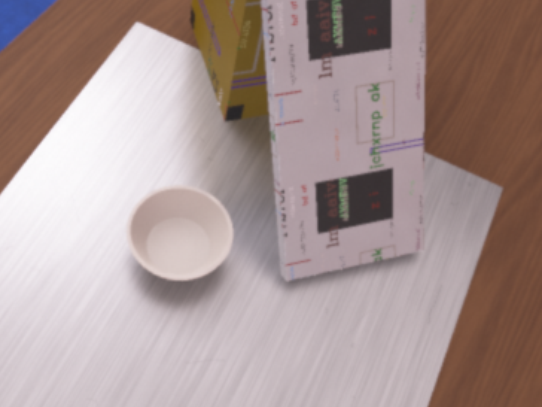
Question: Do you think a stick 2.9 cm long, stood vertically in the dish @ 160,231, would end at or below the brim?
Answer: nope

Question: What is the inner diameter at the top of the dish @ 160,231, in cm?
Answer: 6.2

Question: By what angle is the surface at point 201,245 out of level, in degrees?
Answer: 3

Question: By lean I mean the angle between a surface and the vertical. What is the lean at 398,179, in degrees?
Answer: 40

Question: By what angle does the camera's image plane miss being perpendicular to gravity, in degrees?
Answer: 32

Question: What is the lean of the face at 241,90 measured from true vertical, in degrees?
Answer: 0

